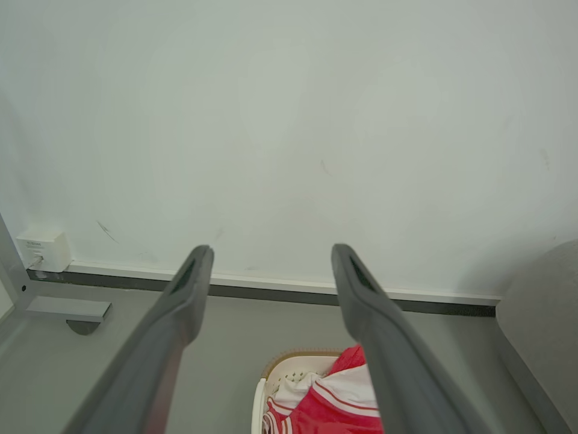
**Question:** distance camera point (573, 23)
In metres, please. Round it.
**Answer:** 0.49 m

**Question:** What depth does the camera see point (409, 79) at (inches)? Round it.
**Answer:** 21 in

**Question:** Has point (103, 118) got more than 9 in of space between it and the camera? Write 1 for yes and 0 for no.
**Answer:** 1

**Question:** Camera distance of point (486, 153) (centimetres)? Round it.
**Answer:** 60 cm

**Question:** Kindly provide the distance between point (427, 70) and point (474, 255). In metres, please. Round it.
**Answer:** 0.44 m

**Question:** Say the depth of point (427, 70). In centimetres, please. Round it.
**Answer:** 52 cm

